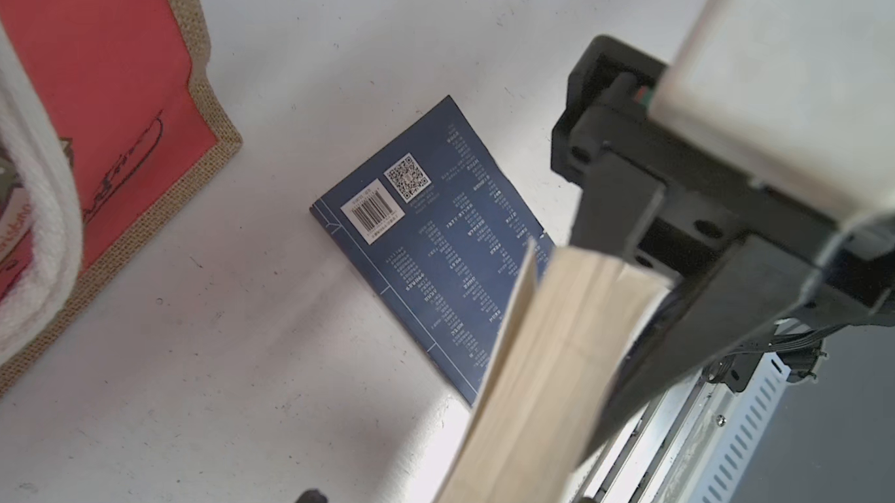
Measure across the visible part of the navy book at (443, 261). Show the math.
Actual size ≈ 14.2 cm
Edges: (388, 306), (521, 199)
Size in the image = √((521 − 388)² + (306 − 199)²) = 171 px
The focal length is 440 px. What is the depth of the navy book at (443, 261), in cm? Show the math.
Distance = focal length × actual size / size in the image = 440 × 14.2 / 171 = 36.5 cm
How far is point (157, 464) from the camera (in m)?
0.267
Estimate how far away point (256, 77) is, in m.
0.329
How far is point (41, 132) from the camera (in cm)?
12.5
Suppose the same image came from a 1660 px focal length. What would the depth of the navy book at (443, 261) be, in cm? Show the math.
Distance = focal length × actual size / size in the image = 1660 × 14.2 / 171 = 137.8 cm
